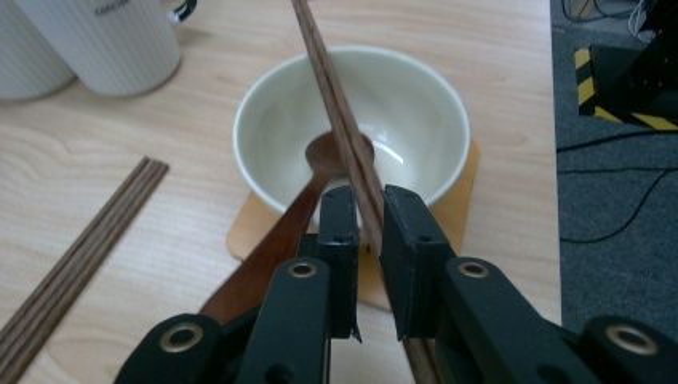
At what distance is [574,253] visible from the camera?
83.0cm

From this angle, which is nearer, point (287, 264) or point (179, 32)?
point (287, 264)

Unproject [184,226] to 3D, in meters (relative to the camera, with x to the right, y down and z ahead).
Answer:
(-0.100, 0.022, 0.227)

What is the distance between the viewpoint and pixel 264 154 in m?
0.200

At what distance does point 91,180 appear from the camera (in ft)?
0.815

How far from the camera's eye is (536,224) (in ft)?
0.722

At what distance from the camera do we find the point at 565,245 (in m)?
0.842

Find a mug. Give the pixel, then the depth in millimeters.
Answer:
(103, 36), 242 millimeters

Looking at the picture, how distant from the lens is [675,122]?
1.025 meters

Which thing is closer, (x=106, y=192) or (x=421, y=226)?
(x=421, y=226)

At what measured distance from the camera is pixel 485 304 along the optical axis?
61mm

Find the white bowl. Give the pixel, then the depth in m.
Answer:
(416, 104), 0.211 m

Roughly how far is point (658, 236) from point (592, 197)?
16.1cm

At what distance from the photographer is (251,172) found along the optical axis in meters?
0.173

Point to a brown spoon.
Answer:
[309,188]

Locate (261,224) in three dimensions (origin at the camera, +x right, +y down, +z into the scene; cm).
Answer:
(-4.9, 2.1, 22.2)

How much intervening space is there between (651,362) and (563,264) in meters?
0.922

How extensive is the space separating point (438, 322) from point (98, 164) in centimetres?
27.3

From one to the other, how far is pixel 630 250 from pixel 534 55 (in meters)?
0.792

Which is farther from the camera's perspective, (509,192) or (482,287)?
(509,192)
